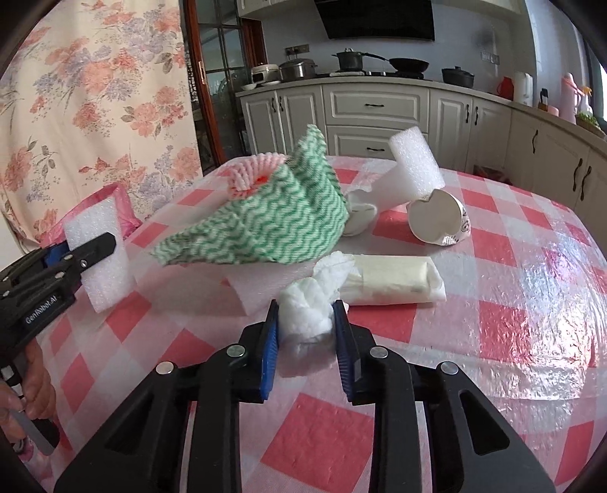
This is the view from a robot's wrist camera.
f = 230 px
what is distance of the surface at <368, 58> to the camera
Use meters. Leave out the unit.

1.332

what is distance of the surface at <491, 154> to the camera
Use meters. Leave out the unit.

1.076

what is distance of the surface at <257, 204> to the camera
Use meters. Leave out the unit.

0.139

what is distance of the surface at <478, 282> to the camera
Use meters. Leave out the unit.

0.168

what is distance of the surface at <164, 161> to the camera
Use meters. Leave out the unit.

0.600

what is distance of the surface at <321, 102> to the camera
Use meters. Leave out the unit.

1.433

